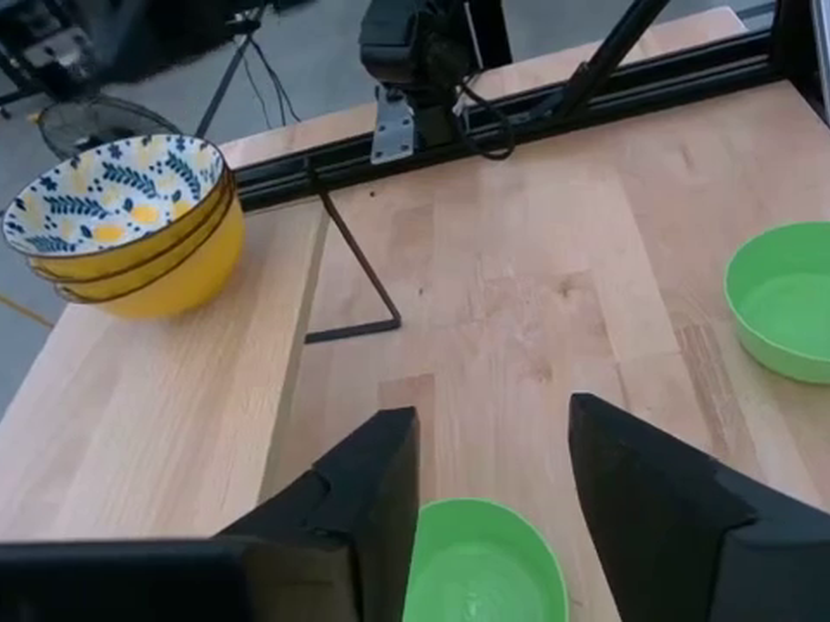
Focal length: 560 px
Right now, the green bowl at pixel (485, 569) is twenty-seven centimetres from the gripper tips.
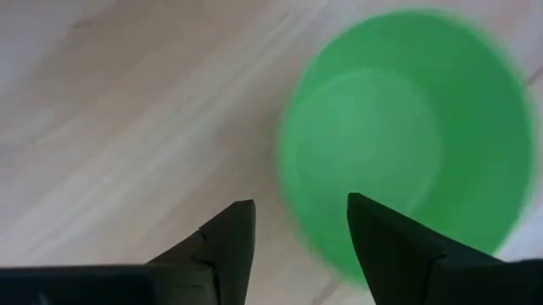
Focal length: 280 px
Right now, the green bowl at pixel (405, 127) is eight centimetres from the gripper tips.
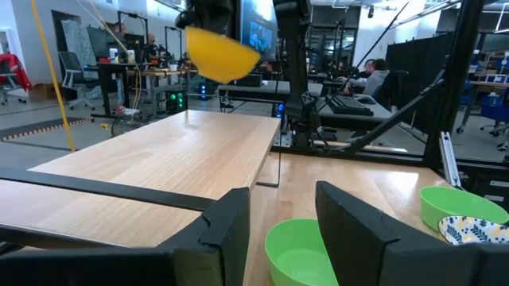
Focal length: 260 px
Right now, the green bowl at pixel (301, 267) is twenty-six centimetres from the gripper tips.
